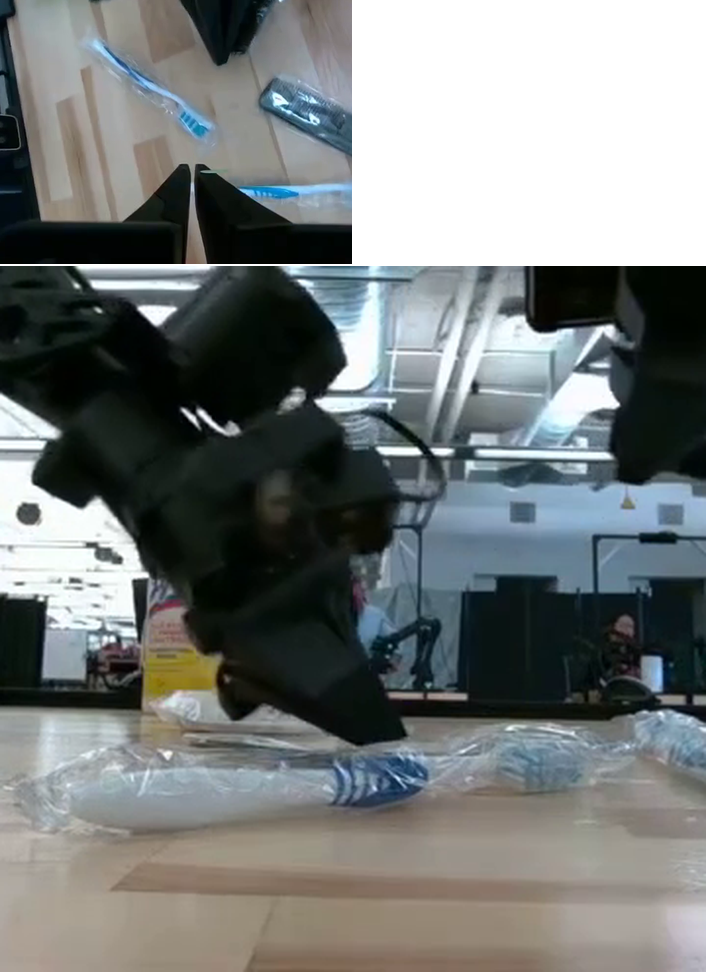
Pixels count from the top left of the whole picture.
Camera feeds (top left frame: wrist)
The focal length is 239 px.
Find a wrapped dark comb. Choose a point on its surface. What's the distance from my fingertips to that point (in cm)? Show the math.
Where the fingertips would meet: pixel (193, 173), depth ≈ 10.9 cm
Wrapped dark comb: pixel (331, 124), depth ≈ 18.6 cm
Ahead = object depth - fingertip depth = 18.6 - 10.9 = 7.7 cm
Right of the fingertips ≈ 11.7 cm
Down from the fingertips ≈ -2.5 cm
Total distance = √(ahead² + right² + down²) = √(7.7² + 11.7² + (-2.5)²) = 14.2 cm
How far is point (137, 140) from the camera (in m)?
0.243
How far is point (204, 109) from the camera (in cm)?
22.2
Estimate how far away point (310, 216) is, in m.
0.188
